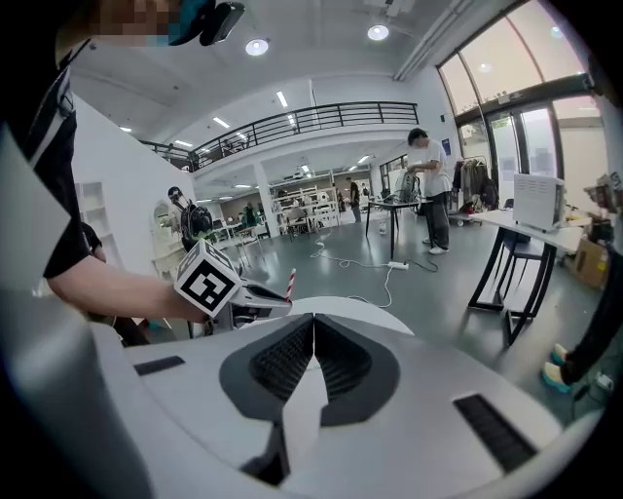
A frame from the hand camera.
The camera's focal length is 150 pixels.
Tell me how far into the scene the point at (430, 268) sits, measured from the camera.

Its depth is about 147.3 centimetres.

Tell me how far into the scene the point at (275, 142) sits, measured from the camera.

Its depth is about 352.8 centimetres.

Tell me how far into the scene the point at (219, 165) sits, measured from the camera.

Its depth is about 376.4 centimetres.

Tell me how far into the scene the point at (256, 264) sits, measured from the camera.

Its depth is about 269.1 centimetres.

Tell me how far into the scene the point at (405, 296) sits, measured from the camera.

Its depth is about 119.6 centimetres.

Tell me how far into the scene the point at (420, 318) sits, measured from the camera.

Its depth is about 93.5 centimetres.

